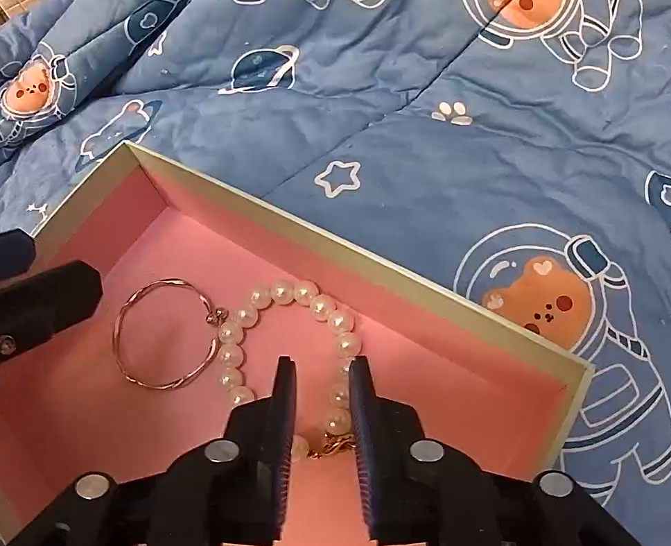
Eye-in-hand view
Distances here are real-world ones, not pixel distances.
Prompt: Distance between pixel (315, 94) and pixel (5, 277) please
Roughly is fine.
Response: about 19 cm

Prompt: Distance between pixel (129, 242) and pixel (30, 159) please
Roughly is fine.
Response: about 14 cm

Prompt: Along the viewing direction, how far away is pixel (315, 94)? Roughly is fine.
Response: about 23 cm

